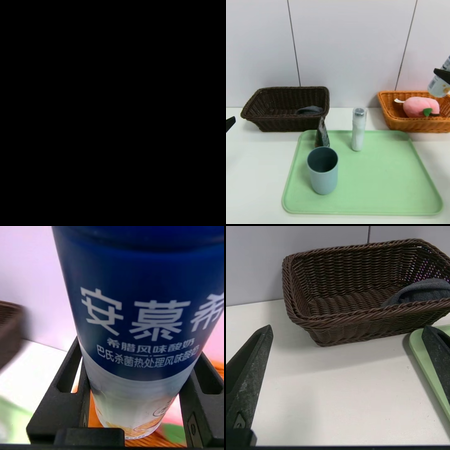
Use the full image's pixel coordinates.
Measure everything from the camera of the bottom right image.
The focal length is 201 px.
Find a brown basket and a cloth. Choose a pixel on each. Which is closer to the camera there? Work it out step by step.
Brown basket: at (350, 319), depth ~ 27.2 cm
Cloth: at (421, 291), depth ~ 32.8 cm
Compare the depths: 27.2 < 32.8
Closer to the camera: brown basket
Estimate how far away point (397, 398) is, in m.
0.298
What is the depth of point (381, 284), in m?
0.454
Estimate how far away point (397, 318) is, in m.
0.319
